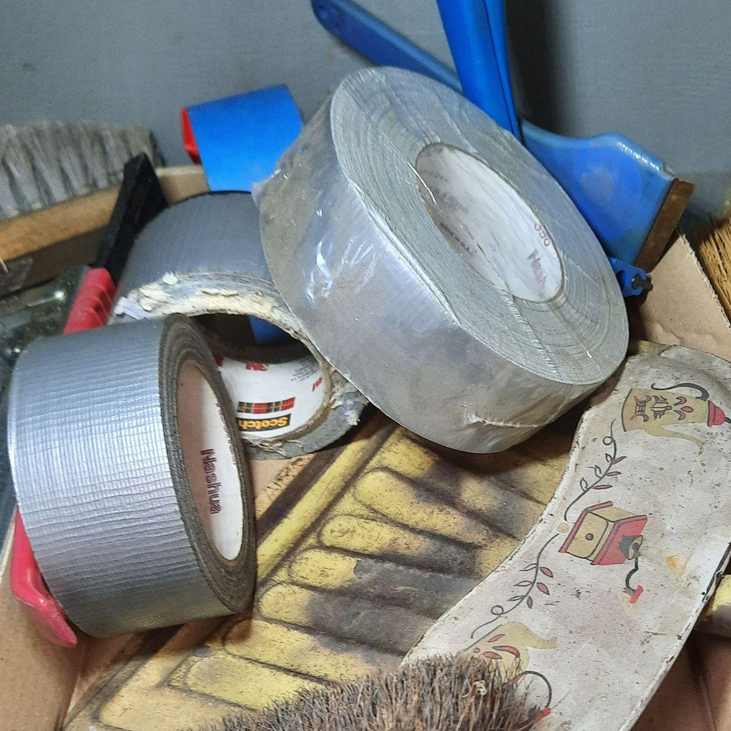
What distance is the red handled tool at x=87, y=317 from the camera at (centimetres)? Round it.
about 56 cm

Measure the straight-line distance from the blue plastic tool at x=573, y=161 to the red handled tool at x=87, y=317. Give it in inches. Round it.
about 9 in

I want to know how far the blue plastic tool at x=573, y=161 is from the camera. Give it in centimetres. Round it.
about 59 cm

